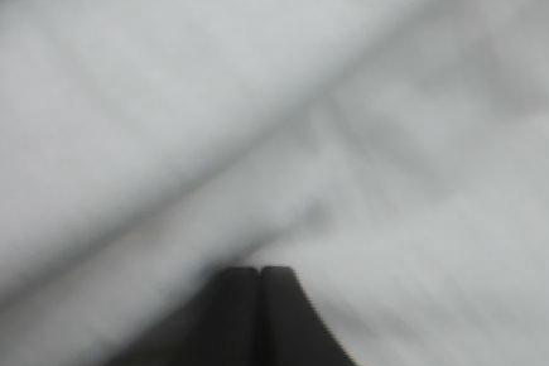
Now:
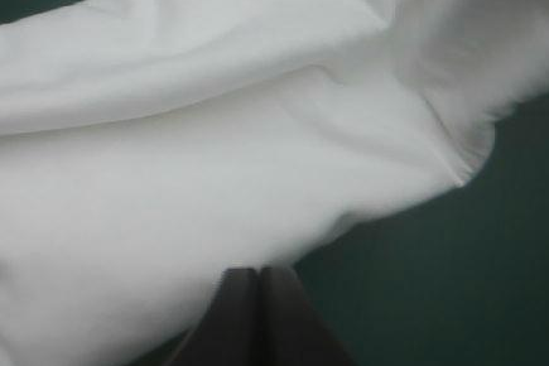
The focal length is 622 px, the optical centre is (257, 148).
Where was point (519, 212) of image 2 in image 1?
out of view
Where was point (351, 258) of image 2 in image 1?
out of view
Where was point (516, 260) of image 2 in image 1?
out of view
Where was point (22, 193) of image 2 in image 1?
out of view
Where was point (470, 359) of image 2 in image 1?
out of view
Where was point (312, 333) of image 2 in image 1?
on the gripper
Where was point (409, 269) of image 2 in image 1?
out of view
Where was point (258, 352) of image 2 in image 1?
on the gripper
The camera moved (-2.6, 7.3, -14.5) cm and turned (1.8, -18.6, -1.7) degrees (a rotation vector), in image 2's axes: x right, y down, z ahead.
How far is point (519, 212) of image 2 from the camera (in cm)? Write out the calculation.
Match in image 1: out of view, so can't triangulate
Estimated depth ≈ 26.4 cm
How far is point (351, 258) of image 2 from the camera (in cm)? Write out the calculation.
Match in image 1: out of view, so can't triangulate
Estimated depth ≈ 26.5 cm
